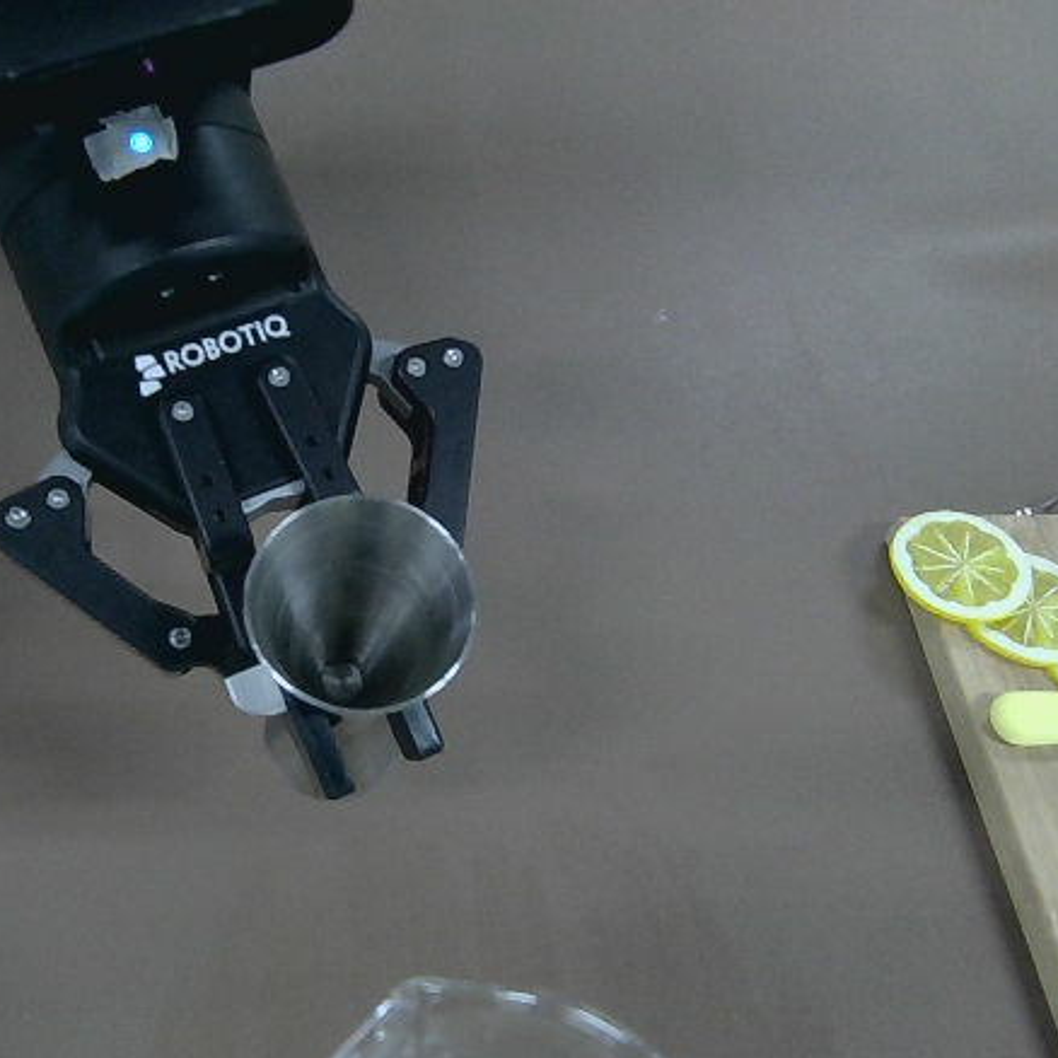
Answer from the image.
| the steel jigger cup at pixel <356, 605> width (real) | 4.8 centimetres |
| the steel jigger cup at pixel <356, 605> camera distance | 26.5 centimetres |
